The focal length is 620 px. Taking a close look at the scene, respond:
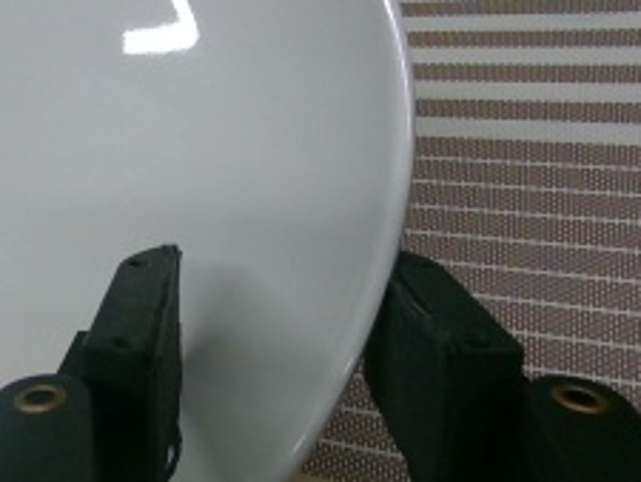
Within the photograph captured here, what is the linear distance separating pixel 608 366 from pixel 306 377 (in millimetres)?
169

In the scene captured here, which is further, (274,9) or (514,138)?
(514,138)

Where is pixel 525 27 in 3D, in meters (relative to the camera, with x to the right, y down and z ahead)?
(0.095, -0.101, 0.313)

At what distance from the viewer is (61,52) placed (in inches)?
5.48

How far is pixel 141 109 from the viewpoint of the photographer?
0.122 m

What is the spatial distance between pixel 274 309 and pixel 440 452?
30mm

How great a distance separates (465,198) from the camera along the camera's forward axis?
26.5 centimetres

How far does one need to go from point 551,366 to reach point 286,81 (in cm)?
16.3

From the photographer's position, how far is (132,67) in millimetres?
128

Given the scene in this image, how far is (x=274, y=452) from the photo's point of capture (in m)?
0.082

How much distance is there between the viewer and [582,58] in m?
0.298

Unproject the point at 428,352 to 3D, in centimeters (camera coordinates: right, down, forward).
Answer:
(1.3, 1.3, 7.7)

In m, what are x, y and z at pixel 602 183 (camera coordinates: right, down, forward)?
(0.108, -0.022, 0.262)

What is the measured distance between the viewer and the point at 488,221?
0.258m

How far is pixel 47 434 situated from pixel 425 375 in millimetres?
44

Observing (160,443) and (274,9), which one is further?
(274,9)

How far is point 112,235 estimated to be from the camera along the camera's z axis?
4.45 inches

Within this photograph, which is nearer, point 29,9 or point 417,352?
point 417,352

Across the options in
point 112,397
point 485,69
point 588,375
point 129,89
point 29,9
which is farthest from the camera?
point 485,69

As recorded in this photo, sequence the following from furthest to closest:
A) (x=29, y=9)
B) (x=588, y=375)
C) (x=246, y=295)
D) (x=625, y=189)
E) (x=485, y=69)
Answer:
(x=485, y=69) → (x=625, y=189) → (x=588, y=375) → (x=29, y=9) → (x=246, y=295)

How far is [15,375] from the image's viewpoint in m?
0.106

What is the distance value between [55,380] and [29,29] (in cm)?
11.4

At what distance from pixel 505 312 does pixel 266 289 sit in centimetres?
16.2
